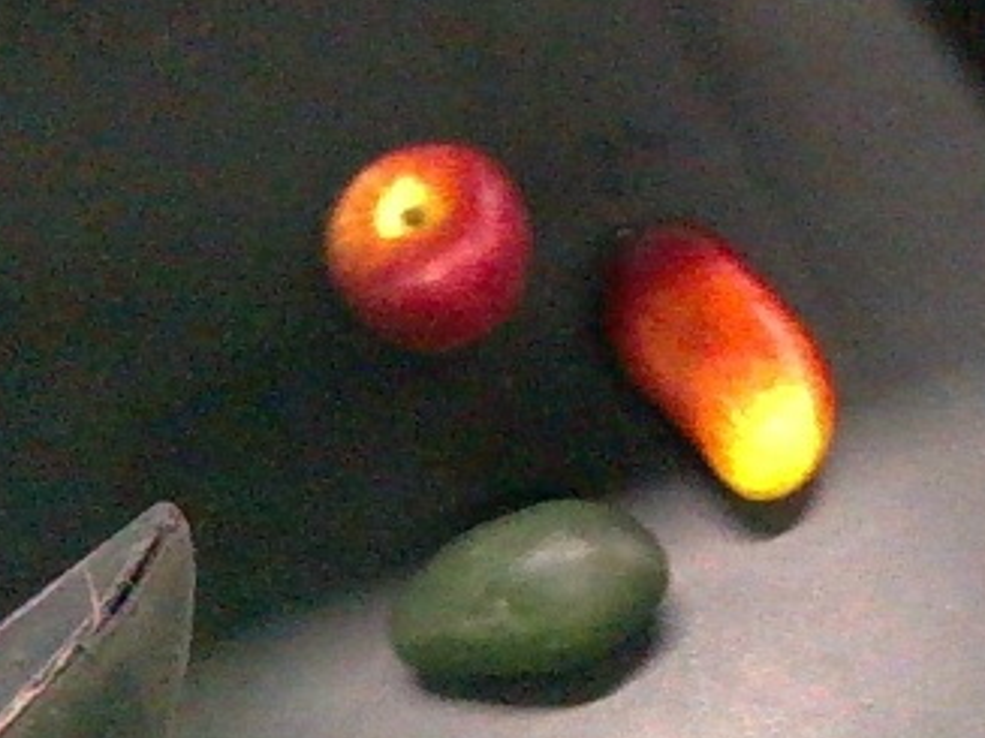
Would the green fruit at [531, 591] make it through a 11 centimeters-wide passage?
A) Yes
B) No
A
Not the length, the width: how wide is the apple at [426, 245]?
A) 5.0 centimeters
B) 7.9 centimeters
C) 12.6 centimeters
B
Distance, the apple at [426, 245] to the elongated red-and-yellow fruit at [721, 359]?
A) 11.7 centimeters
B) 21.2 centimeters
A
Pick the farther one: the apple at [426, 245] or the green fruit at [531, 591].
A) the apple
B) the green fruit
A
The green fruit at [531, 591] — how long is it?
A) 15.3 centimeters
B) 5.2 centimeters
C) 3.0 centimeters
D) 8.9 centimeters
D
Compute the depth of the elongated red-and-yellow fruit at [721, 359] in camera coordinates.
A) 43.4 centimeters
B) 11.3 centimeters
C) 22.2 centimeters
D) 84.8 centimeters
A
